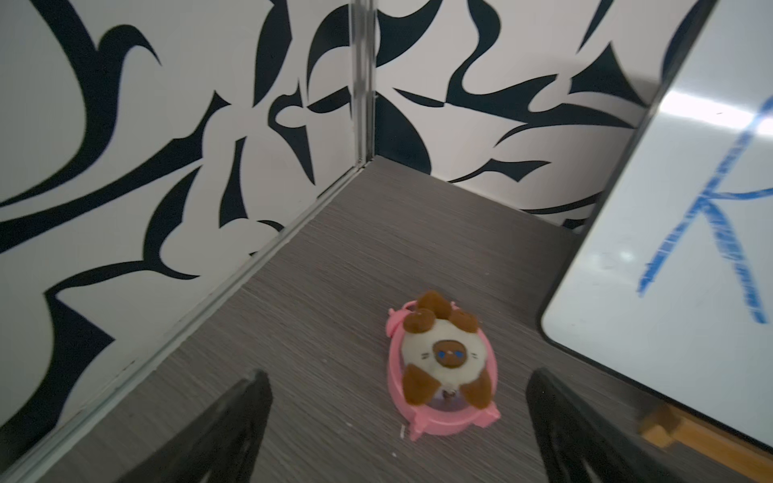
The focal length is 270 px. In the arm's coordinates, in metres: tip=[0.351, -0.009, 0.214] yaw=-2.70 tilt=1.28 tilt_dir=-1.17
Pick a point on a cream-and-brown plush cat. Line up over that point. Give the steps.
Cream-and-brown plush cat: pixel (443, 355)
Spot straight below the gripper: (366, 474)
Offset right in the picture ≈ 0.059 m
Offset up in the picture ≈ 0.065 m
Picture right, in the arm's axes = (cos(yaw), sin(yaw)) = (cos(-2.70), sin(-2.70)) = (-0.904, -0.427)
Picture up, in the arm's axes = (-sin(yaw), cos(yaw)) = (0.427, -0.904)
Move = offset right · picture right + offset up · picture up = 0.059 · (-0.904, -0.427) + 0.065 · (0.427, -0.904) = (-0.026, -0.084) m
Target = tip + move = (0.351, -0.009) + (-0.026, -0.084) = (0.325, -0.093) m
Distance to move = √((-0.026)² + (-0.084)²) = 0.088 m
Lined up before moving (within 0.02 m)? 0.088 ≥ 0.02, so no
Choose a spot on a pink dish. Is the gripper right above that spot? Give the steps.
Pink dish: pixel (435, 422)
Spot straight below the gripper: (366, 474)
Offset right in the picture ≈ 0.054 m
Offset up in the picture ≈ 0.028 m
Picture right, in the arm's axes = (cos(yaw), sin(yaw)) = (cos(-2.70), sin(-2.70)) = (-0.904, -0.427)
Picture up, in the arm's axes = (-sin(yaw), cos(yaw)) = (0.427, -0.904)
Move = offset right · picture right + offset up · picture up = 0.054 · (-0.904, -0.427) + 0.028 · (0.427, -0.904) = (-0.037, -0.048) m
Target = tip + move = (0.351, -0.009) + (-0.037, -0.048) = (0.314, -0.057) m
Distance to move = √((-0.037)² + (-0.048)²) = 0.061 m
Lined up (within 0.02 m)? 0.061 ≥ 0.02, so no
